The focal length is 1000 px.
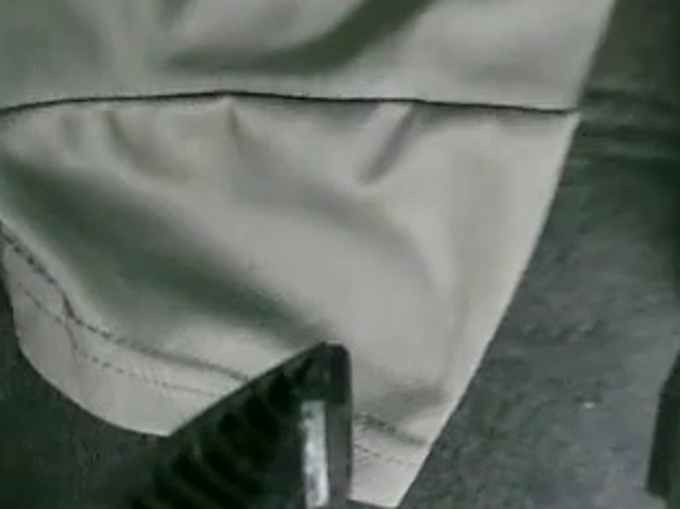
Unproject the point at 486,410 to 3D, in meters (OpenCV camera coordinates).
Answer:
(0.036, 0.038, 0.246)

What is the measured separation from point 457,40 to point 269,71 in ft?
0.137

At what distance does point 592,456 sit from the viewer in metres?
0.248

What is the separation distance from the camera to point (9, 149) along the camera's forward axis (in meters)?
0.227

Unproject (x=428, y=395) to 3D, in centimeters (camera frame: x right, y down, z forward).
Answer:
(2.2, 3.4, 24.5)

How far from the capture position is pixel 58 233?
9.12 inches

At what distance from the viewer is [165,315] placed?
23.7 cm

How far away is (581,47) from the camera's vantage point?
0.714 feet

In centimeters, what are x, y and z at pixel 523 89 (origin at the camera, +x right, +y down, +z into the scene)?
(4.1, -3.7, 22.1)

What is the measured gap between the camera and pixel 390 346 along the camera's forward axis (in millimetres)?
241

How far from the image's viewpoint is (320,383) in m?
0.124

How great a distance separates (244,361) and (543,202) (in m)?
0.079

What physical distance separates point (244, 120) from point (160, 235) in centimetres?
3.3

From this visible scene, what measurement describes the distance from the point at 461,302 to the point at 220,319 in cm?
5.7

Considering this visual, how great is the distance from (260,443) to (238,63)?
0.125m

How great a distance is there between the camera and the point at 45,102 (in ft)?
0.739

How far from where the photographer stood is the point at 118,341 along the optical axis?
0.782ft

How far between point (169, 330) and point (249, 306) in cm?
1.9
